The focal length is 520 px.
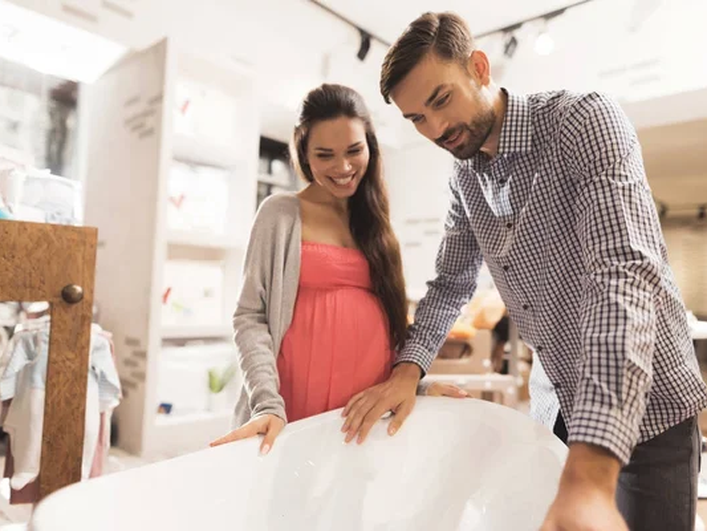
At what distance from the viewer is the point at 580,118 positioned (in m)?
0.73

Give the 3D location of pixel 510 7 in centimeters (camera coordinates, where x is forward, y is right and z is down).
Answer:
(310, 93, -153)

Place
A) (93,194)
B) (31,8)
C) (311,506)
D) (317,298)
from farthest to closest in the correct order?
(93,194) > (31,8) > (317,298) > (311,506)

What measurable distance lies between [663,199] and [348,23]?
255 inches

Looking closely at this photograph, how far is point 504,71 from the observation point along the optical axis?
3.39m

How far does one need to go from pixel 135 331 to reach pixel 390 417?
1.58 meters

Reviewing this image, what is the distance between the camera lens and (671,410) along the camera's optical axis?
30.2 inches

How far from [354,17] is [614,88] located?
1.58 m

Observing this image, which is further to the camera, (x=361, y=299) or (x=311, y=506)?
(x=361, y=299)

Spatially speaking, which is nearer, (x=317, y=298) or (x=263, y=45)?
(x=317, y=298)

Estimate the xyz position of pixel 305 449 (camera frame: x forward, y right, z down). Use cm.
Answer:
(79, -7, 28)

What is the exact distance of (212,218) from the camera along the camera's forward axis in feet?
7.92

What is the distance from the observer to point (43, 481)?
0.77m

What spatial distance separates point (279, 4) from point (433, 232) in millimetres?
1704

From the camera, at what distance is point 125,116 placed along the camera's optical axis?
2.31 metres

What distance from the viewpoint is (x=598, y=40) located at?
9.94 ft

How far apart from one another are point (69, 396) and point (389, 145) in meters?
3.07

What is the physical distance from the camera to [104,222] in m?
2.37

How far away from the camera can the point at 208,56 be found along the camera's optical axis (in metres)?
2.33

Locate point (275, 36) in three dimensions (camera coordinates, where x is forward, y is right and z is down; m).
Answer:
(2.94, -0.45, -1.30)

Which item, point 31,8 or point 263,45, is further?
point 263,45

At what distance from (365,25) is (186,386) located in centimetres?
246

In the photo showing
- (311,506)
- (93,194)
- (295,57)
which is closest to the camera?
(311,506)
